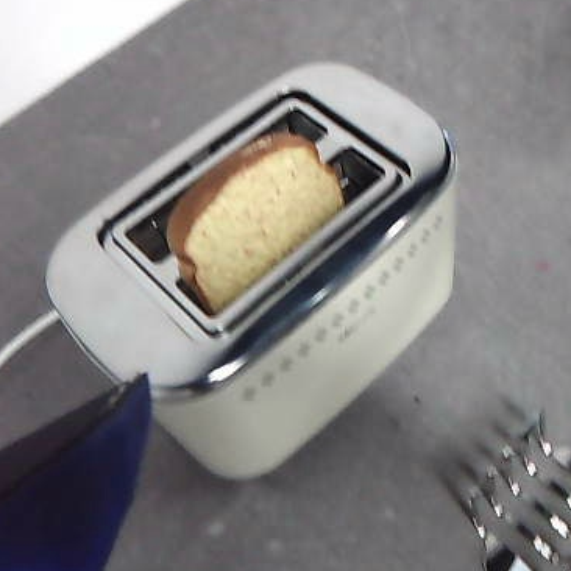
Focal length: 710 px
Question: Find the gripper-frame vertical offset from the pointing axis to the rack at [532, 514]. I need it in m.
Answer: The TCP, moving up or down in the tool frame to center on the rack at [532, 514], needs to go 0.272 meters down.

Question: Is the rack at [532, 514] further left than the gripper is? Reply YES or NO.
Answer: NO

